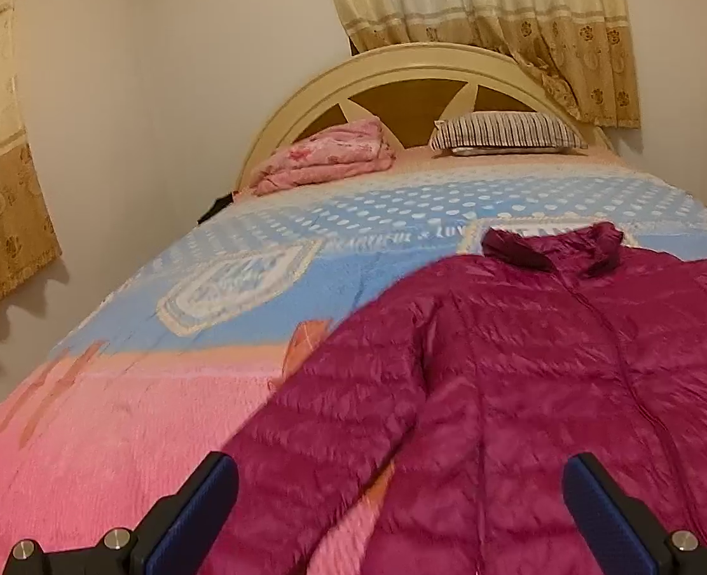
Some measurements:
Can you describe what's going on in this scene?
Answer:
A quilted magenta jacket is spread out on a bed with a colourful pink and blue cover. At the far end are a striped pillow, a pink bundle of fabric and an arched headboard, with patterned curtains hanging nearby. Two dark gripper fingers reach in from the bottom of the view.
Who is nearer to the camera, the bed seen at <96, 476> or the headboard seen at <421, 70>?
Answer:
The bed
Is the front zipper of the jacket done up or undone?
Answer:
Done up
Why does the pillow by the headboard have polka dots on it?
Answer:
The pillow actually has stripes, not polka dots.
